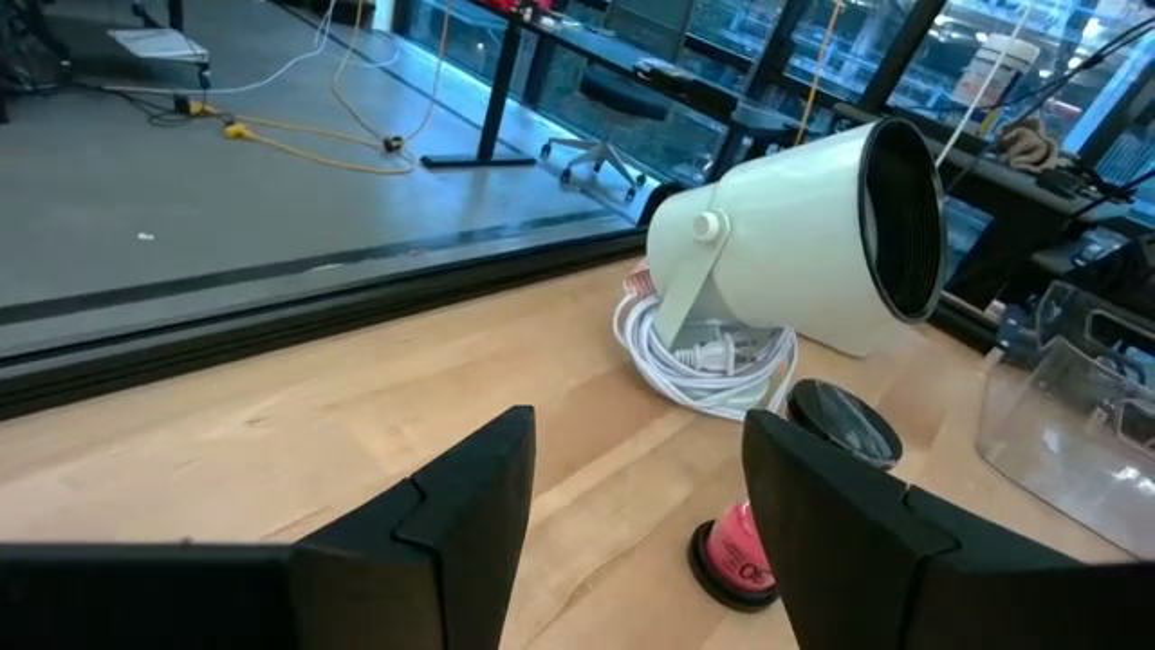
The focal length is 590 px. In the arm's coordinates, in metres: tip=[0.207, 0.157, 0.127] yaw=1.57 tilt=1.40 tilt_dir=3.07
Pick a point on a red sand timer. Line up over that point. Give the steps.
Red sand timer: at (739, 549)
Where the gripper would land: below the picture
Error right in the picture ≈ 0.104 m
Error up in the picture ≈ 0.088 m
Picture right, in the arm's axes = (cos(yaw), sin(yaw)) = (cos(1.57), sin(1.57)) = (0.001, 1.000)
Picture up, in the arm's axes = (-sin(yaw), cos(yaw)) = (-1.000, 0.001)
Move = error right × picture right + error up × picture up = 0.104 × (0.001, 1.000) + 0.088 × (-1.000, 0.001) = (-0.088, 0.104) m
New position = tip + move = (0.207, 0.157) + (-0.088, 0.104) = (0.119, 0.261) m
Length of the move = √((-0.088)² + 0.104²) = 0.136 m
Lined up before the move (within 0.02 m)? 0.136 ≥ 0.02, so no
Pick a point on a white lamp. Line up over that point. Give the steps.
White lamp: at (814, 244)
Where the gripper would land: below the picture
Error right in the picture ≈ 0.115 m
Error up in the picture ≈ 0.191 m
Picture right, in the arm's axes = (cos(yaw), sin(yaw)) = (cos(1.57), sin(1.57)) = (0.001, 1.000)
Picture up, in the arm's axes = (-sin(yaw), cos(yaw)) = (-1.000, 0.001)
Move = error right × picture right + error up × picture up = 0.115 × (0.001, 1.000) + 0.191 × (-1.000, 0.001) = (-0.191, 0.115) m
New position = tip + move = (0.207, 0.157) + (-0.191, 0.115) = (0.016, 0.272) m
Length of the move = √((-0.191)² + 0.115²) = 0.223 m
Lined up before the move (within 0.02 m)? 0.223 ≥ 0.02, so no
